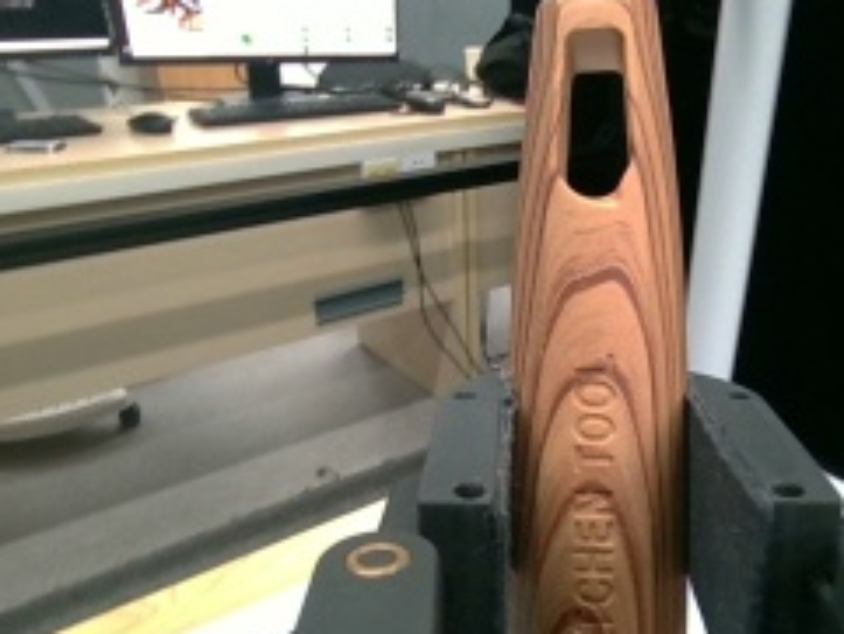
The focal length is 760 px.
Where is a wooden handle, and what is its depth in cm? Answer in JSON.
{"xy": [600, 271], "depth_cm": 9.5}
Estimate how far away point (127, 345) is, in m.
1.42
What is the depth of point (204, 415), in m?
2.00
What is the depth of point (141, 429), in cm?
192.8
